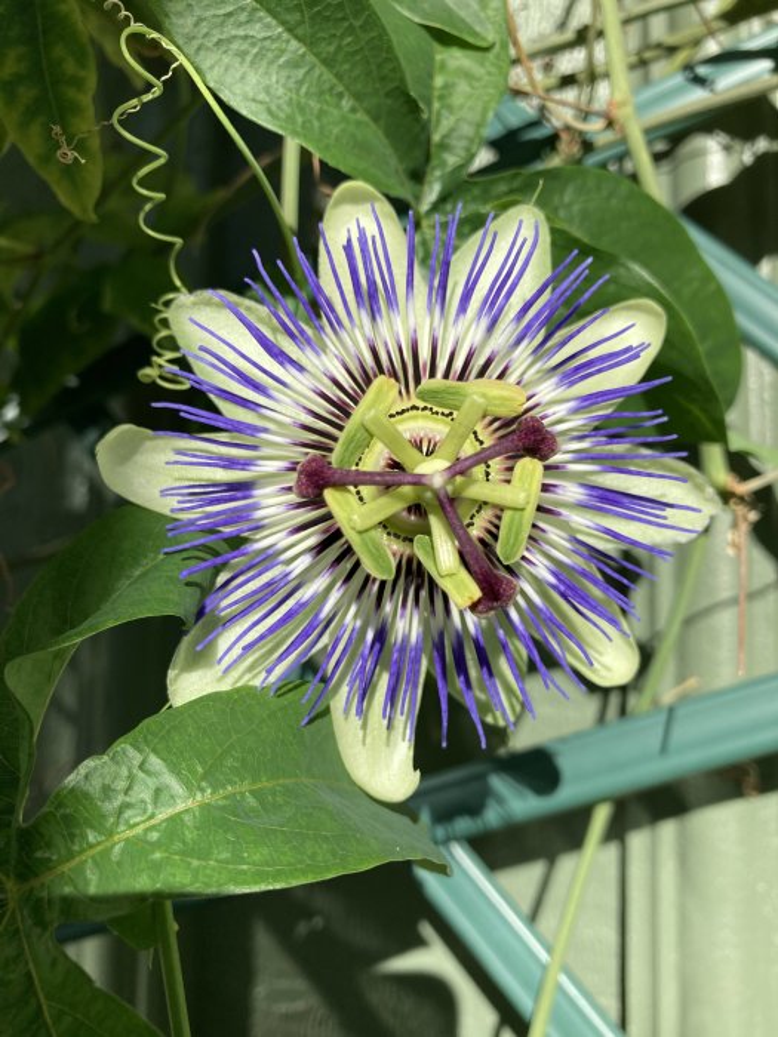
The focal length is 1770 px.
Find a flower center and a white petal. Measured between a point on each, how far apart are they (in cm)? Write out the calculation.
Flower center: at (434, 482), depth ~ 22.0 cm
White petal: at (156, 465), depth ~ 22.8 cm
Offset across the image ~ 3.6 cm
Depth offset = 22.8 - 22.0 = 0.8 cm
Distance = sqrt(offset across the image**2 + depth offset**2) = sqrt(3.6**2 + 0.8**2) = 3.7 cm
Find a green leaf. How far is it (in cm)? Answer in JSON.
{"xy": [212, 808], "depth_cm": 21.3}
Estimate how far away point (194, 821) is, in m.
0.21
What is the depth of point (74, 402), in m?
0.33
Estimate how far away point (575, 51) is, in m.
0.31
